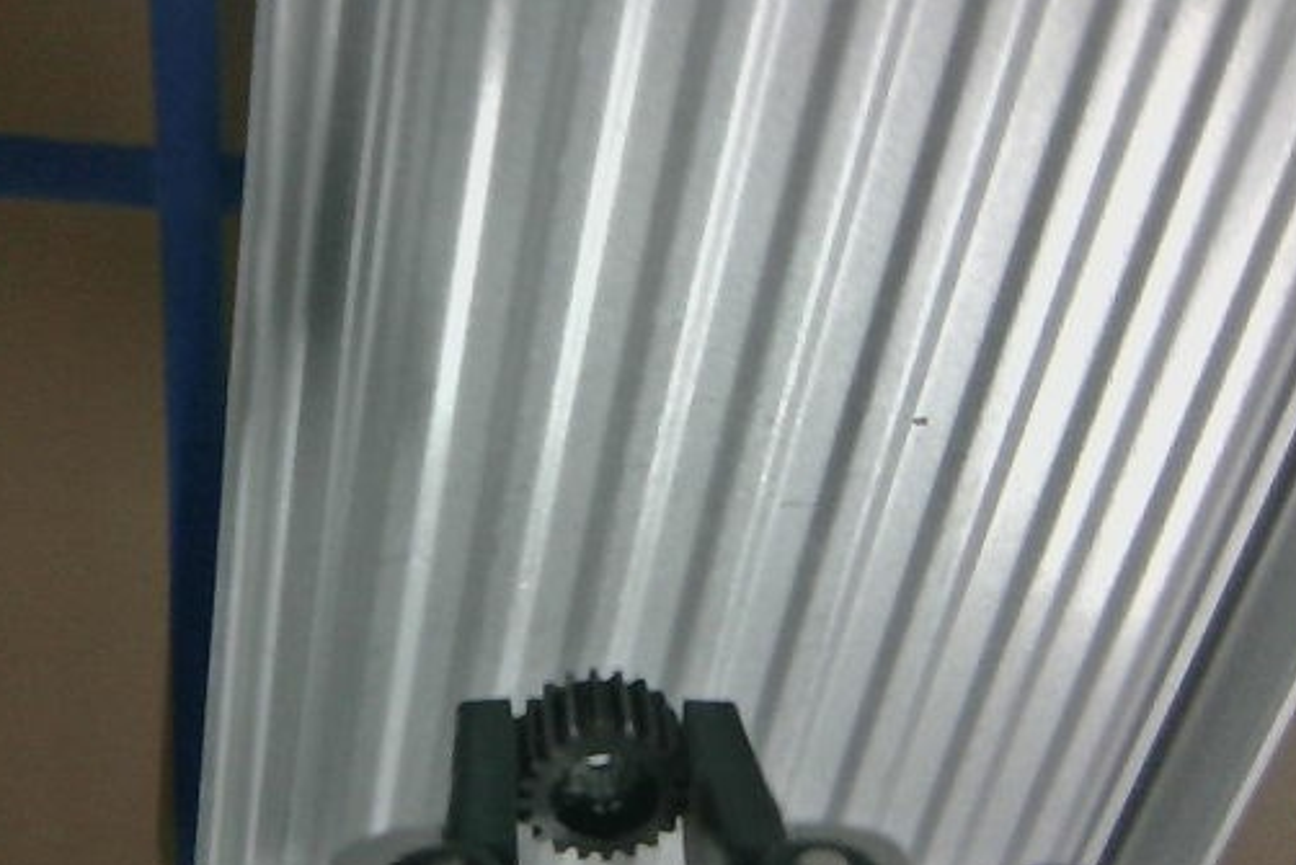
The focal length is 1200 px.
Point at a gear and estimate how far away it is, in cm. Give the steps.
Pixel: (602, 755)
Edges: (599, 680), (605, 855)
Span in pixels = √((605 - 599)² + (855 - 680)²) = 175 px
Physical span ≈ 2.1 cm
Depth = focal length · physical span / span in pixels = 1200 · 2.1 / 175 = 14.4 cm
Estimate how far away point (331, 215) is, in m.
0.191
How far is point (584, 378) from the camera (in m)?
0.205
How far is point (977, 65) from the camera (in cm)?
18.7
